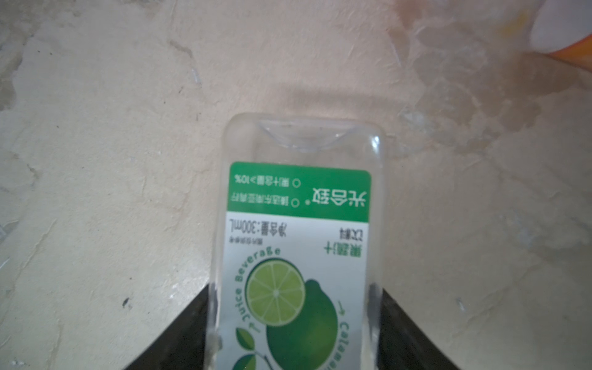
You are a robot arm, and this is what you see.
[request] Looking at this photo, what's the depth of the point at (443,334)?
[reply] about 10.9 cm
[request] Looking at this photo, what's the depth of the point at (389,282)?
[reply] about 11.2 cm
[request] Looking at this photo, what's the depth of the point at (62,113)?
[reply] about 13.0 cm
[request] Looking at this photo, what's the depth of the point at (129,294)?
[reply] about 12.3 cm
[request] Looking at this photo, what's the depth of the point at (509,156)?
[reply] about 10.9 cm
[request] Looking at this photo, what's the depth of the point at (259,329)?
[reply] about 7.3 cm
